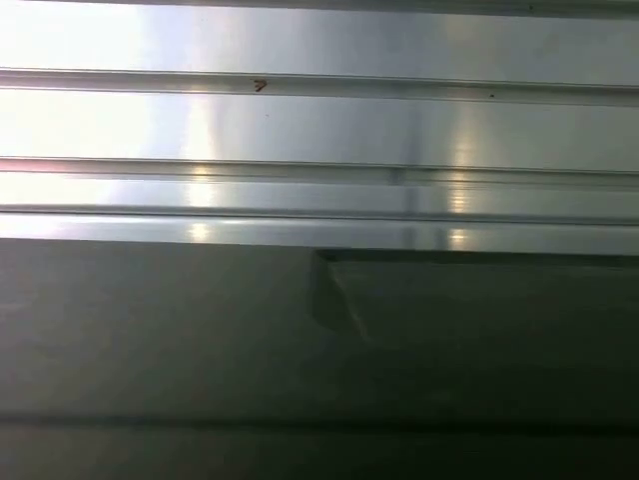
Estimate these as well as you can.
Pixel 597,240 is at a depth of 20.9 centimetres.
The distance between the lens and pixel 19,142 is 18.7 centimetres.
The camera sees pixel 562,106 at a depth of 18.9 centimetres.
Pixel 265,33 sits 18.3 centimetres from the camera.
